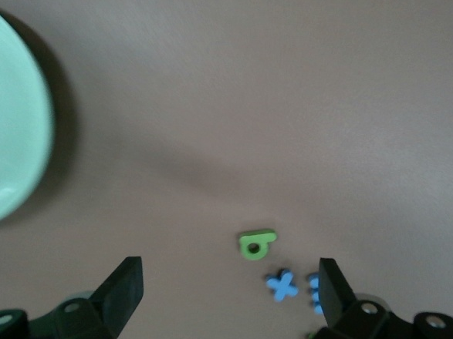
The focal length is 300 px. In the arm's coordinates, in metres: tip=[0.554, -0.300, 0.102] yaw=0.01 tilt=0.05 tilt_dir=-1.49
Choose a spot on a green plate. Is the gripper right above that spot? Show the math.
Green plate: pixel (26, 112)
Going straight down, the gripper lands at: (237, 214)
Gap right in the image ≈ -0.174 m
Gap up in the image ≈ 0.094 m
Image right, in the arm's axes = (cos(yaw), sin(yaw)) = (cos(0.01), sin(0.01)) = (1.000, 0.010)
Image up, in the arm's axes = (-sin(yaw), cos(yaw)) = (-0.010, 1.000)
Move = gap right × image right + gap up × image up = -0.174 × (1.000, 0.010) + 0.094 × (-0.010, 1.000) = (-0.175, 0.092) m
New position = tip + move = (0.554, -0.300) + (-0.175, 0.092) = (0.379, -0.208) m
Length of the move = √((-0.175)² + 0.092²) = 0.198 m
Lined up (within 0.02 m)? 0.198 ≥ 0.02, so no
